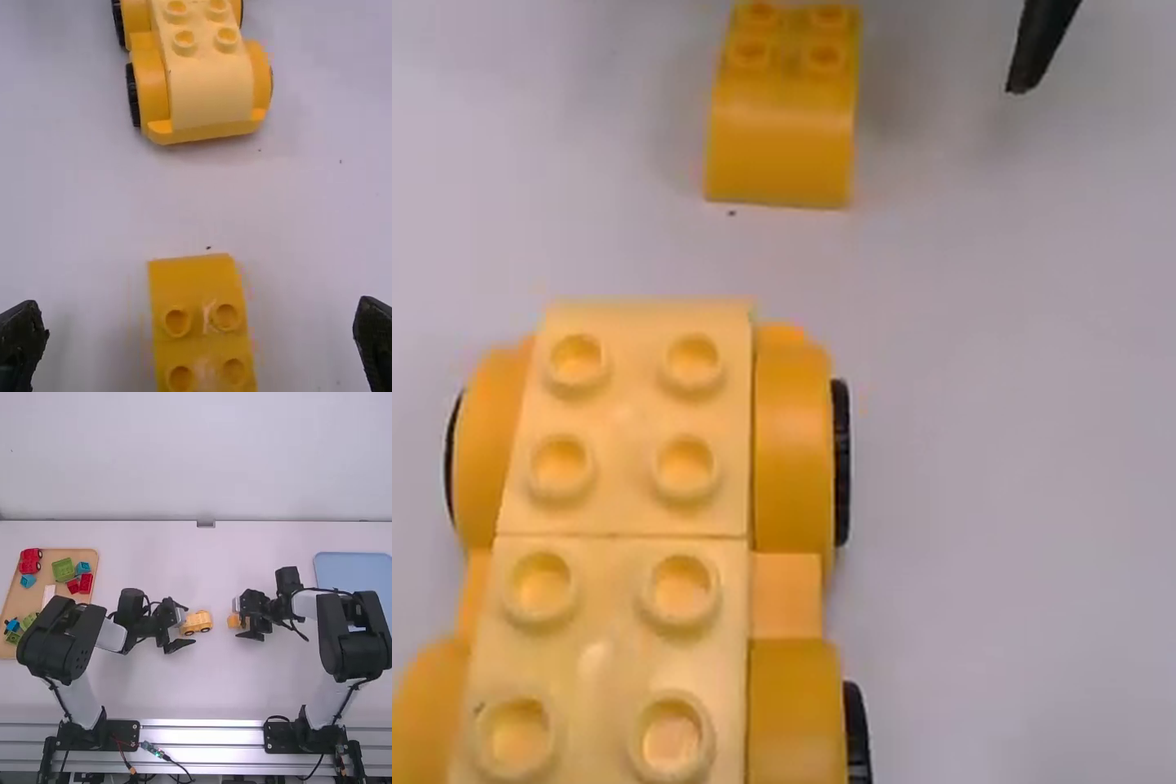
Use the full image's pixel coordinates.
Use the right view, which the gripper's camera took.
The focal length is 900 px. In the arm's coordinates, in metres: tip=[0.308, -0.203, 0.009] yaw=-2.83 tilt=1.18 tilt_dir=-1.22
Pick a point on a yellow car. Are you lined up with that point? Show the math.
Yellow car: pixel (627, 582)
Going straight down, the gripper lands at: (762, 662)
Error right in the picture: about -0.016 m
Error up in the picture: about 0.009 m
Picture right, in the arm's axes = (cos(yaw), sin(yaw)) = (cos(-2.83), sin(-2.83)) = (-0.952, -0.307)
Picture up, in the arm's axes = (-sin(yaw), cos(yaw)) = (0.307, -0.952)
Move = error right * picture right + error up * picture up = -0.016 * (-0.952, -0.307) + 0.009 * (0.307, -0.952) = (0.018, -0.004) m
Target = tip + move = (0.308, -0.203) + (0.018, -0.004) = (0.326, -0.207) m
Length of the move = sqrt(0.018^2 + (-0.004)^2) = 0.018 m
Lined up (within 0.02 m)? 0.018 < 0.02, so yes
